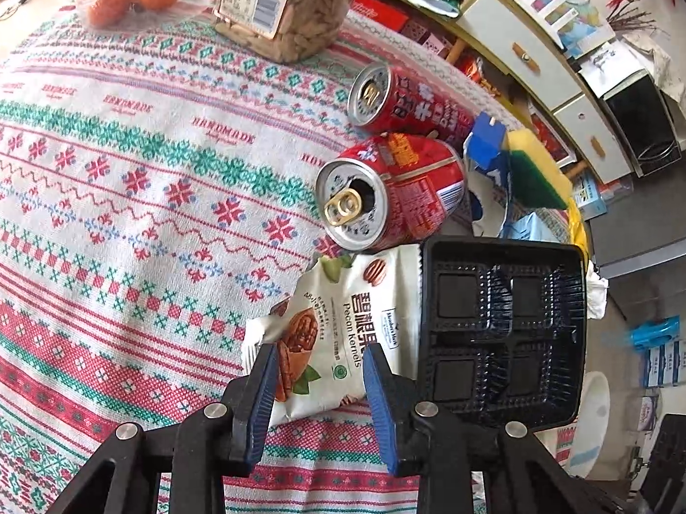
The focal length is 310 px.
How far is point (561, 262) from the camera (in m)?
0.15
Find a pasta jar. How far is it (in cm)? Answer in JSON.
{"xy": [286, 17], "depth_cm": 14.8}
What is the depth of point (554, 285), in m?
0.16
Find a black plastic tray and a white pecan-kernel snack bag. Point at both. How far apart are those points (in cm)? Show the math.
Black plastic tray: pixel (503, 338), depth ≈ 15.3 cm
White pecan-kernel snack bag: pixel (351, 302), depth ≈ 15.9 cm
Offset across the image ≈ 9.3 cm
Depth offset = 15.9 − 15.3 = 0.6 cm
Total distance = √(offset across the image² + depth offset²) = √(9.3² + 0.6²) = 9.3 cm
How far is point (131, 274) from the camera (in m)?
0.12
